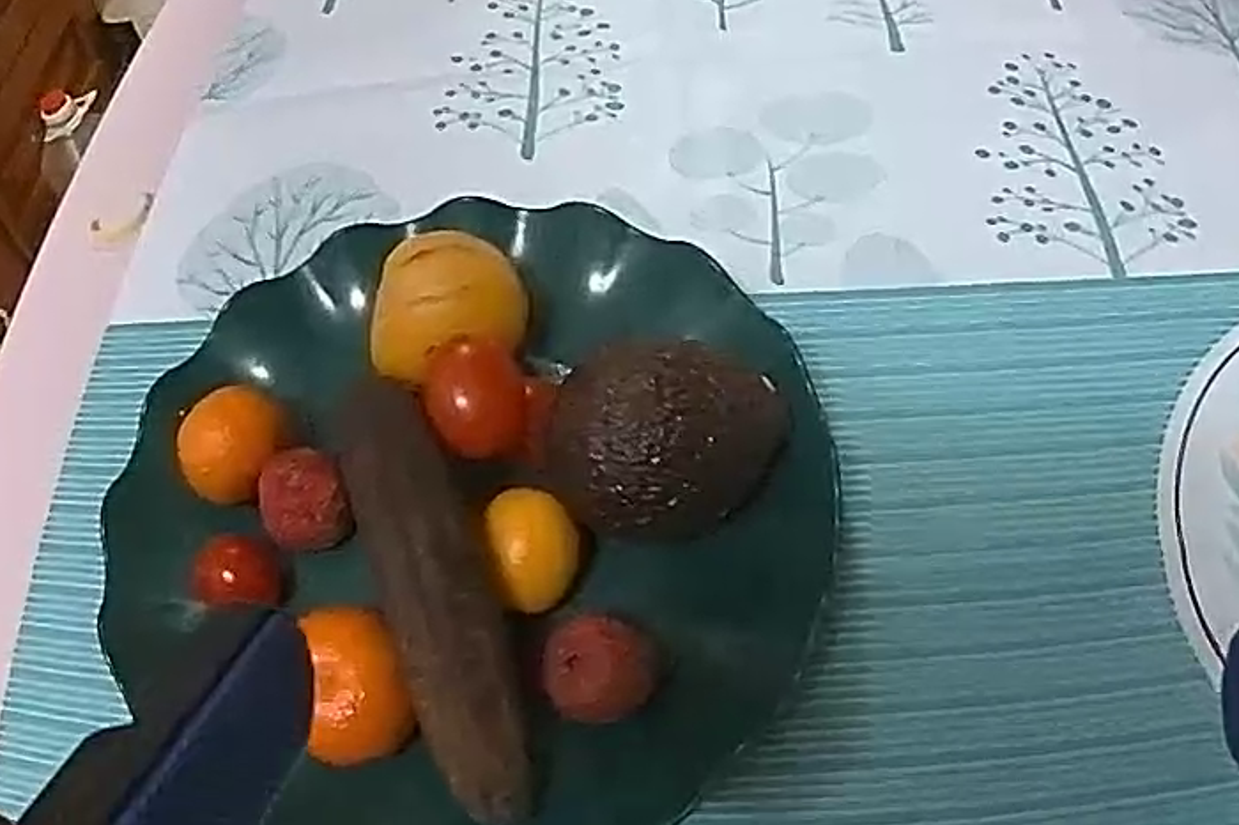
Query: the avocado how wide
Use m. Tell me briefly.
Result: Looks like 0.065 m.
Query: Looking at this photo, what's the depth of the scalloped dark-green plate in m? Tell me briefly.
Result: Somewhere near 0.306 m.
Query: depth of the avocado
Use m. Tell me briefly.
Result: 0.292 m.
